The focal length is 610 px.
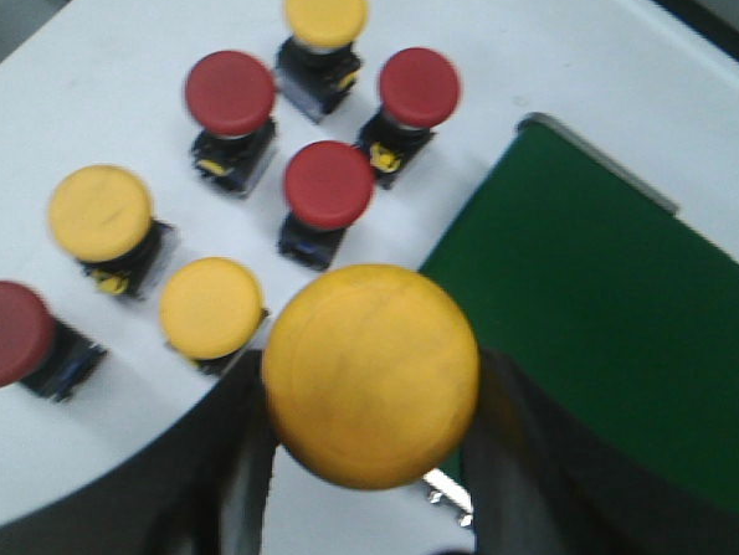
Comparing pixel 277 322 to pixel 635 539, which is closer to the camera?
pixel 635 539

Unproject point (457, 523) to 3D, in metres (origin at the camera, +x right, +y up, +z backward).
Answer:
(0.042, -0.118, -0.299)

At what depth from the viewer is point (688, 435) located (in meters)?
0.253

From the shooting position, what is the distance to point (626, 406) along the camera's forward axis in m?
0.252

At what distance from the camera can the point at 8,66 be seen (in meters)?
0.317

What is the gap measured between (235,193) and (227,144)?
50mm

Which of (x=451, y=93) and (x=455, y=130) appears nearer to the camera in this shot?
(x=451, y=93)

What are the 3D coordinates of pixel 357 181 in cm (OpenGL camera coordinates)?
(-0.5, 4.0, -25.0)

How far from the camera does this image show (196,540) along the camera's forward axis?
0.237ft

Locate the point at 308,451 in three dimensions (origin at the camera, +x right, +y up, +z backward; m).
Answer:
(-0.010, -0.030, -0.107)

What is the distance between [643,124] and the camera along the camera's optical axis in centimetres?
36.7

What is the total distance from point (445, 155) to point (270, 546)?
21.9 cm

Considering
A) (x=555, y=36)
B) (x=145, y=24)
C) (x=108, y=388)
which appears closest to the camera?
(x=108, y=388)

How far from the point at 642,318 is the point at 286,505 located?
7.11 inches

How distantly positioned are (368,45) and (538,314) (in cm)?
19.3

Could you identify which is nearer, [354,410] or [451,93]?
[354,410]

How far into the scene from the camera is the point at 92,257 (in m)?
0.232

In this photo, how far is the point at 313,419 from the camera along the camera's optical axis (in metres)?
0.106

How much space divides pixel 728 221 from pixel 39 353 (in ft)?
1.189

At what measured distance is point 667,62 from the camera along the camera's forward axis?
38.1cm

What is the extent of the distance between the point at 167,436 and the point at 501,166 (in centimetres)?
21.8

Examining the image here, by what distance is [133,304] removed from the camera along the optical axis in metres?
0.300

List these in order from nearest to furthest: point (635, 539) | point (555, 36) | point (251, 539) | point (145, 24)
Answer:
point (635, 539)
point (251, 539)
point (145, 24)
point (555, 36)
